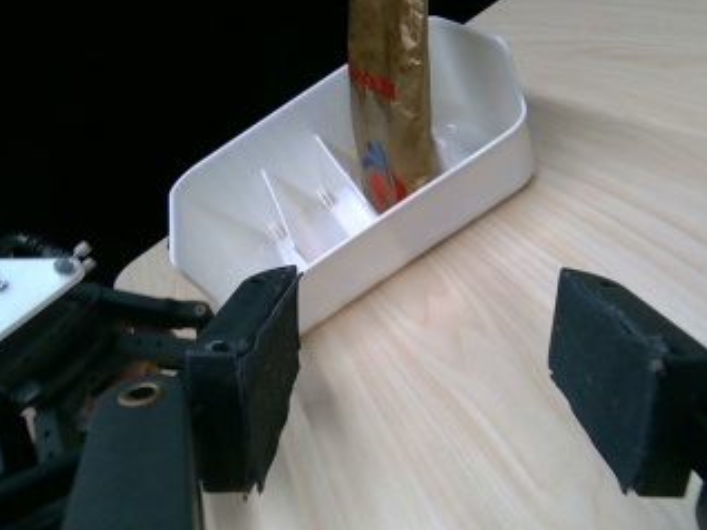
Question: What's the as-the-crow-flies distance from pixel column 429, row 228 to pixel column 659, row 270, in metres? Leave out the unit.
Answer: 0.128

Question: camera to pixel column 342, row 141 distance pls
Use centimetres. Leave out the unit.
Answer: 39.4

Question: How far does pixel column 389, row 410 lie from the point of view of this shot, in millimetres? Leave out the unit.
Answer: 256

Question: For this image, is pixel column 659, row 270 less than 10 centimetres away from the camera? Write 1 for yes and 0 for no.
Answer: 0

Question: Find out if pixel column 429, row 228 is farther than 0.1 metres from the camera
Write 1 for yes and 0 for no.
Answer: 1

